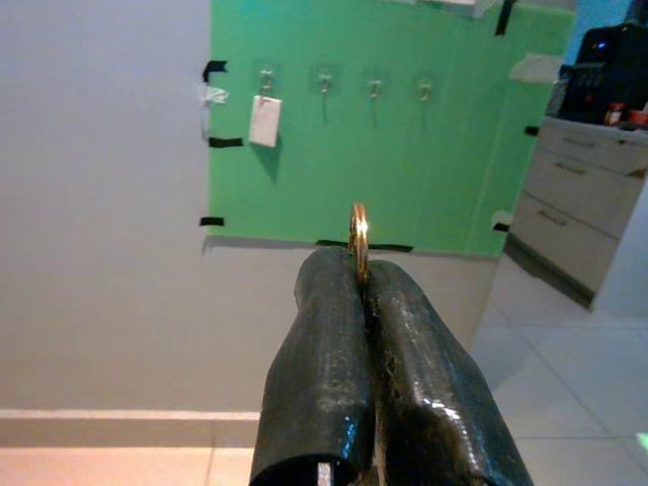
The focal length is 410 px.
Camera-wise, the spot at pixel (488, 136) or the spot at pixel (219, 441), which is closer? Answer in JSON.
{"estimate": "spot at pixel (488, 136)"}
depth of the spot at pixel (483, 273)
Measure in inches. Roughly is fine. Answer in JSON.
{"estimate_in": 34}
Taking depth into account, what's the distance between the spot at pixel (483, 273) and the spot at pixel (301, 123), in inches? Roughly is fine. Answer in JSON.
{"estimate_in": 20}
